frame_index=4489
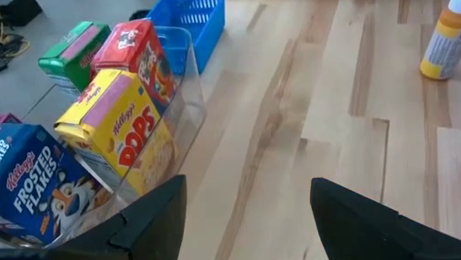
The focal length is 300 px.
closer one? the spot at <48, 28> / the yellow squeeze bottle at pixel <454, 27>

the yellow squeeze bottle at pixel <454, 27>

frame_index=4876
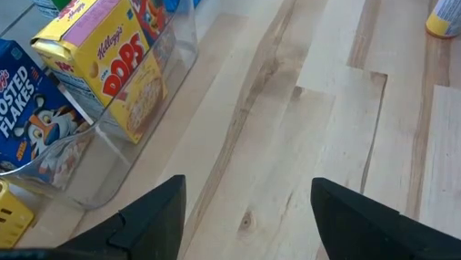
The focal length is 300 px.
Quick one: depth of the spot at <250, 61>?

34.7cm

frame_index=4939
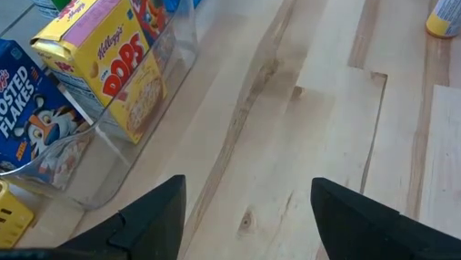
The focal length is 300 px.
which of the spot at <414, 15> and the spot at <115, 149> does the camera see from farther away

the spot at <414, 15>

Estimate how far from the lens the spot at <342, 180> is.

25.9cm

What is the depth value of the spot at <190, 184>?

27.1cm

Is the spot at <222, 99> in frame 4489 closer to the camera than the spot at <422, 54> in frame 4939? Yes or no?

no

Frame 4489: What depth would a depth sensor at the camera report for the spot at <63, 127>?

22.4cm

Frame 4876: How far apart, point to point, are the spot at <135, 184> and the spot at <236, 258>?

11.6cm

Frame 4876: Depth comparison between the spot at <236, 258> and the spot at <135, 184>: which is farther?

the spot at <135, 184>

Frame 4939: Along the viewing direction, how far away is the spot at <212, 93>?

32.6cm

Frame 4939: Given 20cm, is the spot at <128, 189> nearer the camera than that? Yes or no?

no

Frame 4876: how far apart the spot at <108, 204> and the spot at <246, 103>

16.9cm

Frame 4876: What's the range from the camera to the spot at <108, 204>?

26.8cm

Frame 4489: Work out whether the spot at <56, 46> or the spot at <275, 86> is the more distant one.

the spot at <275, 86>

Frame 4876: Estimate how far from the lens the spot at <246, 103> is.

31.4cm

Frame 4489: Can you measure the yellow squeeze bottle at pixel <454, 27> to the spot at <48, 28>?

311.4cm

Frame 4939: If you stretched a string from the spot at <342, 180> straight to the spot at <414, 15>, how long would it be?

24.1cm

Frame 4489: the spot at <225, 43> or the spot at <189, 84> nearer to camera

the spot at <189, 84>

